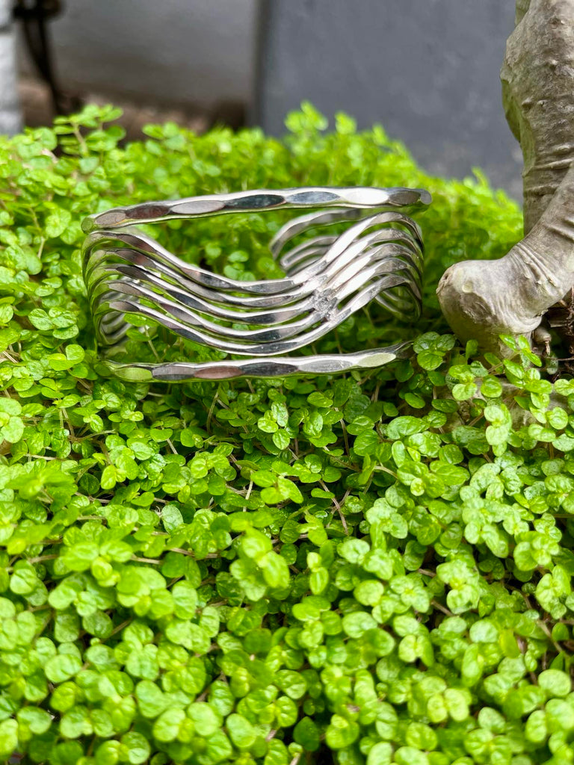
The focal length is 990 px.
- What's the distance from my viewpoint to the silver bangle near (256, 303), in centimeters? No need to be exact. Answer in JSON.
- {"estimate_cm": 18}
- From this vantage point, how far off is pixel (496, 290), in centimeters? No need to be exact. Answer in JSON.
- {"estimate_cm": 17}
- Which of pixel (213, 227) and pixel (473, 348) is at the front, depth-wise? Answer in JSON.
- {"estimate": "pixel (473, 348)"}
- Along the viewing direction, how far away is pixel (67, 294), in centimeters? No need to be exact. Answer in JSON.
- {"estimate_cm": 20}
